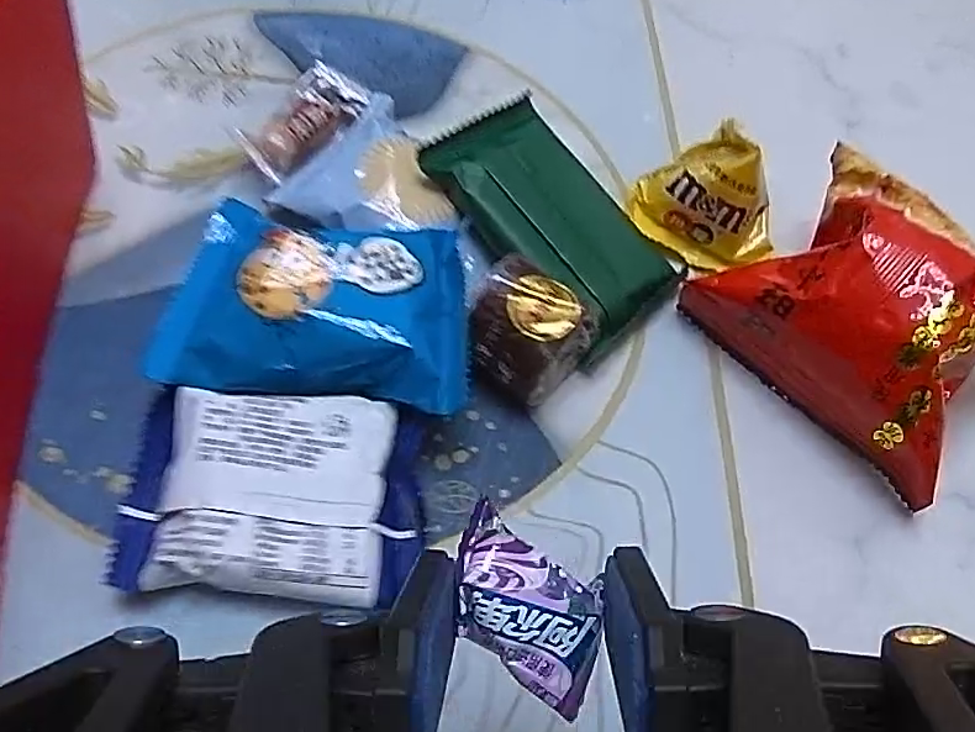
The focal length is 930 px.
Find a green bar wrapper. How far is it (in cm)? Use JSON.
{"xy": [546, 222], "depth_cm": 29.7}
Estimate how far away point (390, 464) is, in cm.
24.8
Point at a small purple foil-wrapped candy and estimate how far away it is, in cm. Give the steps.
Position in the image: (530, 617)
Opposite edges: (458, 554), (593, 667)
Apparent size = sqrt((593 - 458)^2 + (667 - 554)^2) = 176 px
Actual size: about 2.8 cm
Depth = focal length * actual size / apparent size = 930 * 2.8 / 176 = 14.8 cm
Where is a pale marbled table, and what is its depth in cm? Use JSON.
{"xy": [910, 25], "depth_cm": 46.2}
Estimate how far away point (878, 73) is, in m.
0.426
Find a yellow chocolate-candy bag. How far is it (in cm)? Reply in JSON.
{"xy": [706, 204], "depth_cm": 31.0}
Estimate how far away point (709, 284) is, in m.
0.294
